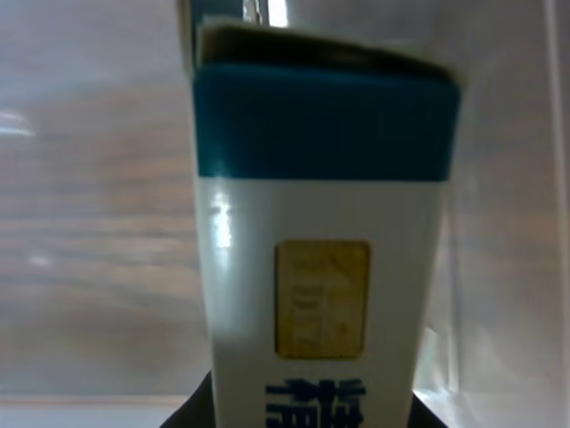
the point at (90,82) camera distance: 19cm.
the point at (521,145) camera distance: 16cm.
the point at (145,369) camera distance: 20cm.
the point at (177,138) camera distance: 18cm.
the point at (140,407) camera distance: 21cm.
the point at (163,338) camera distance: 20cm.
